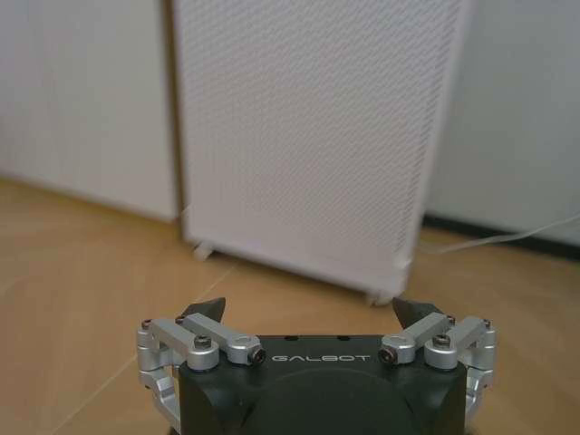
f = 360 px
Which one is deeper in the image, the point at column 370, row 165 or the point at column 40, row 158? The point at column 40, row 158 is the farther one.
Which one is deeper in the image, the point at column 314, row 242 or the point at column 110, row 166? The point at column 110, row 166 is the farther one.
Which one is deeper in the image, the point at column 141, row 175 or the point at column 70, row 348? The point at column 141, row 175 is the farther one.
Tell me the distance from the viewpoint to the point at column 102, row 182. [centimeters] Around 100.2 centimeters.
